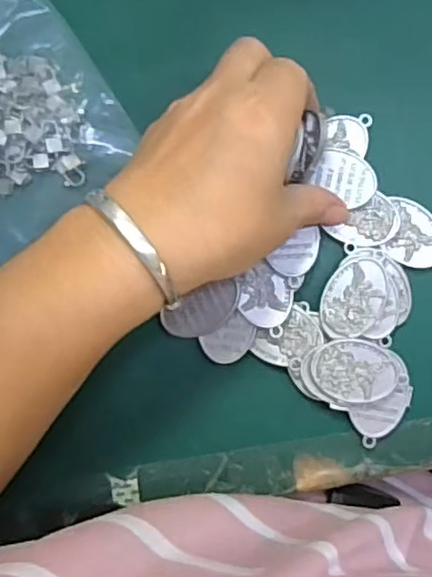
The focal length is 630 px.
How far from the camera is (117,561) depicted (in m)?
0.224

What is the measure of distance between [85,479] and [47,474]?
18 mm

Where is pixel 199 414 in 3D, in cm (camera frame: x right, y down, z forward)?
(-0.7, 6.1, 31.1)

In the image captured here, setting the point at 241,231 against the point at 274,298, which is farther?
the point at 274,298

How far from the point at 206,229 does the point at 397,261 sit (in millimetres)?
118

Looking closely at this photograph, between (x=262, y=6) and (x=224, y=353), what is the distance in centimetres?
18.0

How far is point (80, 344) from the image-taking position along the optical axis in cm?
23.0

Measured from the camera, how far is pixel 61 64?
0.311 meters

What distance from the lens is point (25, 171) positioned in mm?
314

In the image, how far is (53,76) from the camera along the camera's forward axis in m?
0.312

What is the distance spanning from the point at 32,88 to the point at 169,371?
5.98 inches

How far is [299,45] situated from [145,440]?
215 millimetres

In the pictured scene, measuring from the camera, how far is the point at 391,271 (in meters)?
0.299

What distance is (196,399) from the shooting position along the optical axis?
1.019 feet

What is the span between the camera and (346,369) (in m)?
0.294

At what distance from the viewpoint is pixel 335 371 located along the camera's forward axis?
0.293 metres

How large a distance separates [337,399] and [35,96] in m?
0.205

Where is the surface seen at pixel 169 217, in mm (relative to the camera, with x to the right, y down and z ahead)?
(-16, -26, 225)

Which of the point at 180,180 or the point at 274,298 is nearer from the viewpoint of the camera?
the point at 180,180

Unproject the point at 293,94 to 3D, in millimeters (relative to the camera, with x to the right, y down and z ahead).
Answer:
(33, -81, 255)

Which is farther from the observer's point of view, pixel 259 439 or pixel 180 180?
pixel 259 439
